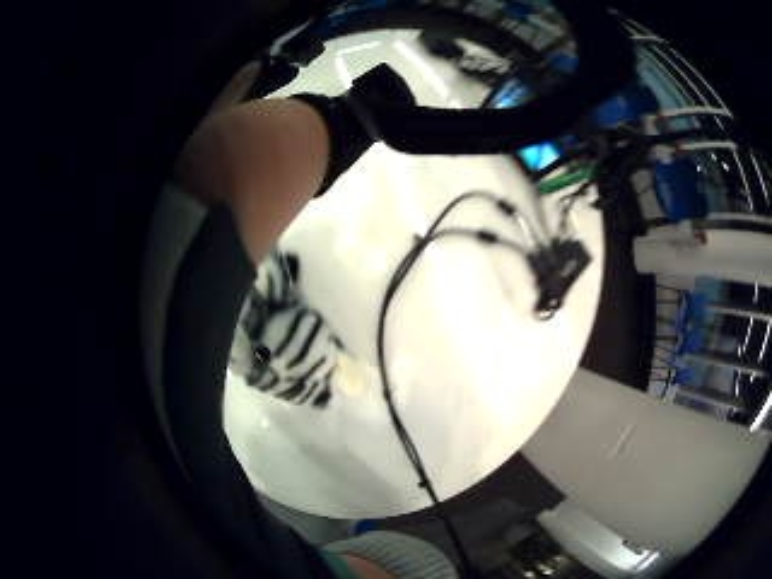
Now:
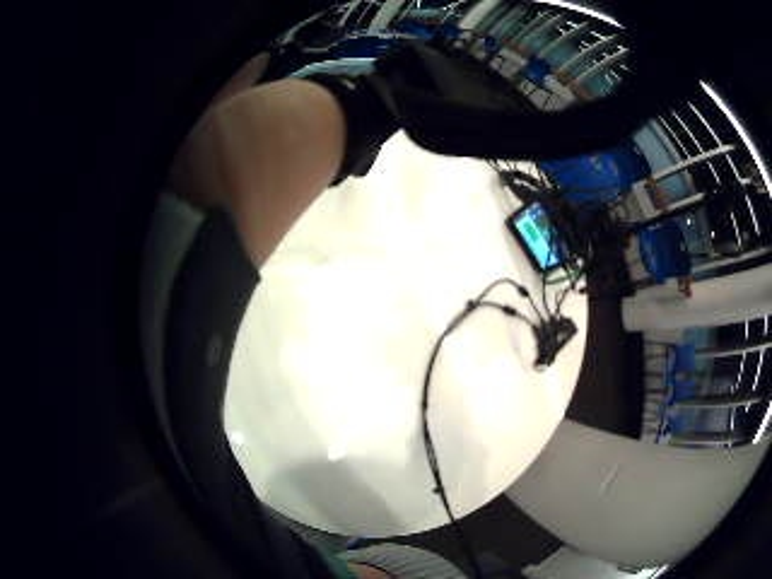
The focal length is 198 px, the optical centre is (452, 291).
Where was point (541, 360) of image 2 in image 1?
[545, 304]
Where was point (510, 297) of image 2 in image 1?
[485, 218]
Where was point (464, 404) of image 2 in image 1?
[434, 372]
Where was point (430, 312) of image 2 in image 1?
[364, 248]
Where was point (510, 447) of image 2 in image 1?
[508, 421]
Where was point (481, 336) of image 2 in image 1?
[447, 274]
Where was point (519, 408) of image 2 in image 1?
[517, 372]
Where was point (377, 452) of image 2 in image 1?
[335, 438]
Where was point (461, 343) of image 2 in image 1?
[418, 287]
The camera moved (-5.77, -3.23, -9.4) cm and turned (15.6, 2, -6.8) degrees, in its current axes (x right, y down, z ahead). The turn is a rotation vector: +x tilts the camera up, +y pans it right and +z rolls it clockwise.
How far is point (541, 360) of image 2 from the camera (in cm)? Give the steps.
Match in image 1: (545, 304)
Lens distortion: too large to triangulate
Depth ≈ 31.4 cm
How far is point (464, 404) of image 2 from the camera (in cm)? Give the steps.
Match in image 1: (434, 372)
Lens distortion: too large to triangulate
Depth ≈ 26.5 cm
